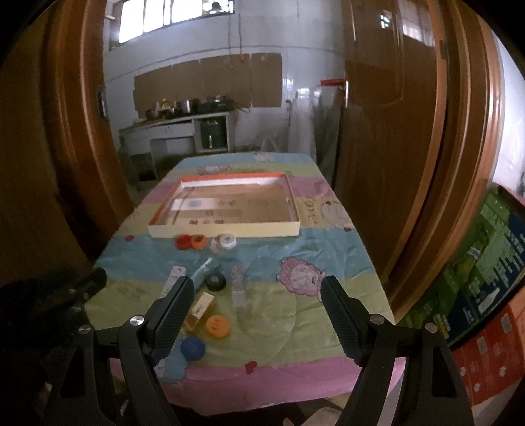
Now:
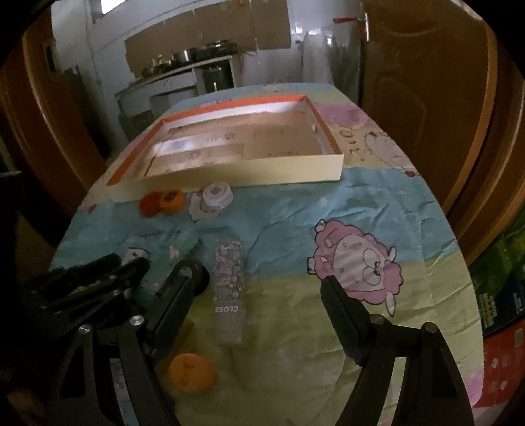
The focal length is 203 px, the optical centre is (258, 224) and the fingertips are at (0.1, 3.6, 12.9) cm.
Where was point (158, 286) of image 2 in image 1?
[198, 286]
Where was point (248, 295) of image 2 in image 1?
[247, 290]
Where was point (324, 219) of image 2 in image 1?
[286, 256]
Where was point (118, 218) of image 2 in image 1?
[157, 247]
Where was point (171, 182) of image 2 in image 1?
[196, 230]
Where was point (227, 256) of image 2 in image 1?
[237, 270]
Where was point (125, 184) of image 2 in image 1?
[162, 227]
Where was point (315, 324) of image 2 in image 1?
[280, 302]
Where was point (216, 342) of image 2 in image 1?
[233, 308]
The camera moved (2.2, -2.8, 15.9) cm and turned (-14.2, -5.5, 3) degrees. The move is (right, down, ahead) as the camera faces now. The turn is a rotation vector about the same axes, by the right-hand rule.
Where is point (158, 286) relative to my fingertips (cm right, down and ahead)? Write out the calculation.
Match in image 1: (198, 286)
Lens distortion: noticeable, but triangulation still works here
Without the rotation = (198, 286) rotated by (14.2, 5.5, -3) degrees = (223, 235)
Shift in x = 223 - 158 = 65 px
Pixels from centre = 223 - 258 = -35 px
Depth = (focal length · move right - pixels from centre · move ahead) / shift = (203 · 2.2 - (-35) · 15.9) / 65 = (446.6 - (-556.5)) / 65 = 1003.1 / 65 = 15.4 cm
Right of the camera ≈ -8.6 cm
Down from the camera ≈ 5.4 cm
From the fingertips = (right, down, depth) - fingertips = (-8.6, 5.4, 15.4) - (0.1, 3.6, 12.9) = (-8.7, 1.8, 2.5) cm
Between the fingers? no
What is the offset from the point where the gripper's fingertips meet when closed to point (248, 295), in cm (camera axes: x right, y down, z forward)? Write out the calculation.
Match in image 1: (247, 290)
Lens distortion: small
Without the rotation = (247, 290) rotated by (14.2, 5.5, -3) degrees = (269, 237)
Shift in y = 237 - 295 = -58 px
Pixels from centre = 237 - 224 = 13 px
Depth = (focal length · move down - pixels from centre · move ahead) / shift = (203 · (-2.8) - 13 · 15.9) / (-58) = (-568.4 - 206.7) / (-58) = -775.1 / (-58) = 13.4 cm
Right of the camera ≈ -0.7 cm
Down from the camera ≈ 4.9 cm
From the fingertips = (right, down, depth) - fingertips = (-0.7, 4.9, 13.4) - (0.1, 3.6, 12.9) = (-0.8, 1.3, 0.5) cm
Between the fingers? maybe
